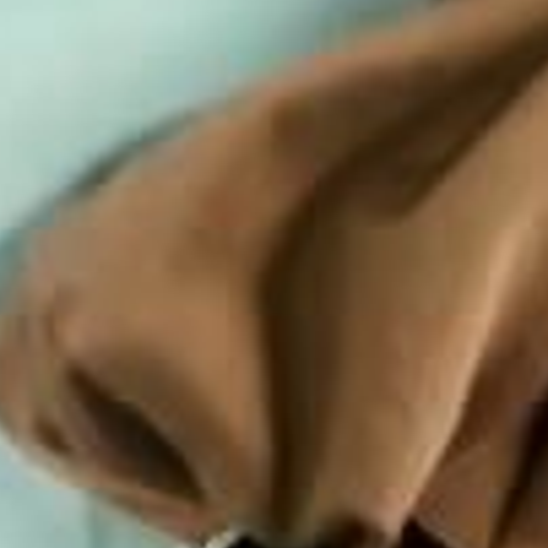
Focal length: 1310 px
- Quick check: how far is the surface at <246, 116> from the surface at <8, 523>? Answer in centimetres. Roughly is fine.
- Approx. 7 centimetres
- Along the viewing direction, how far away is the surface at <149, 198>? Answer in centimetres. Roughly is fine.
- Approx. 14 centimetres
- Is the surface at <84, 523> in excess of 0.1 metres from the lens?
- Yes
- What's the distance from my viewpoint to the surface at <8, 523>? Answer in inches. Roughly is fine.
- Approx. 7 inches
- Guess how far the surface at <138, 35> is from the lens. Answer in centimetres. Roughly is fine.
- Approx. 14 centimetres
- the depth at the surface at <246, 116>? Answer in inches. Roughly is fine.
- Approx. 5 inches
